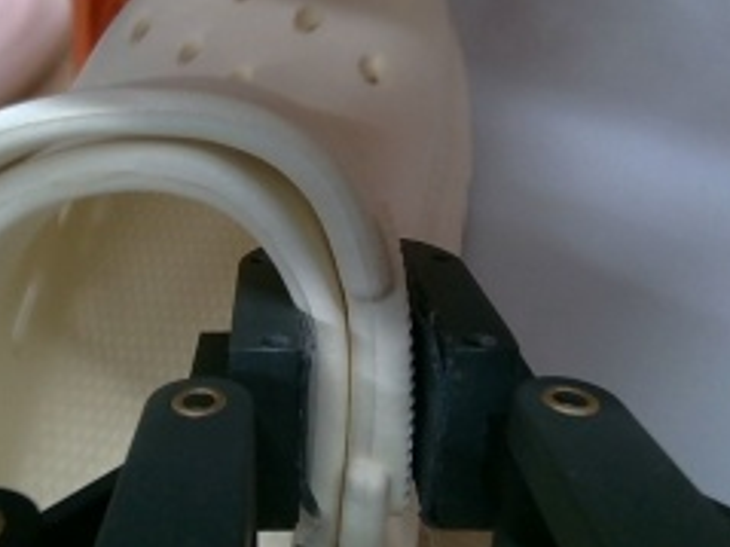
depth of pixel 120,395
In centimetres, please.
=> About 16.1 centimetres.
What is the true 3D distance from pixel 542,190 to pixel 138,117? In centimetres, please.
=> About 14.0 centimetres.
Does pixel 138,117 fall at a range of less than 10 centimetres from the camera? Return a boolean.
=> True
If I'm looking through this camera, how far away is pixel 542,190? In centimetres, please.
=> About 19.3 centimetres.
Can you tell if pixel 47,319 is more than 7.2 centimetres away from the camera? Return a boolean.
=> True
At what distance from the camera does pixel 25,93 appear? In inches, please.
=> About 9.4 inches.
